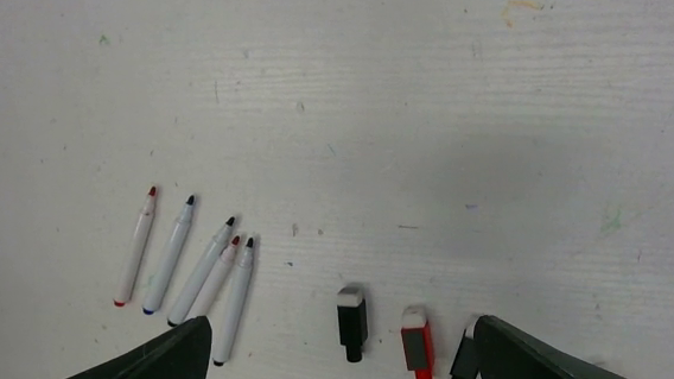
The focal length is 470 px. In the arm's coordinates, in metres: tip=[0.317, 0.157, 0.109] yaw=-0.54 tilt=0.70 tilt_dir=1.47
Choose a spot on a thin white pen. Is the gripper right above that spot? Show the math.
Thin white pen: pixel (222, 345)
Where the gripper would land: (408, 236)
Offset right in the picture ≈ -0.111 m
Offset up in the picture ≈ -0.075 m
Picture right, in the arm's axes = (cos(yaw), sin(yaw)) = (cos(-0.54), sin(-0.54)) = (0.858, -0.514)
Picture up, in the arm's axes = (-sin(yaw), cos(yaw)) = (0.514, 0.858)
Move = offset right × picture right + offset up × picture up = -0.111 × (0.858, -0.514) + (-0.075) × (0.514, 0.858) = (-0.134, -0.007) m
Target = tip + move = (0.317, 0.157) + (-0.134, -0.007) = (0.183, 0.150) m
Distance to move = √((-0.134)² + (-0.007)²) = 0.134 m
Lined up (within 0.02 m)? 0.134 ≥ 0.02, so no
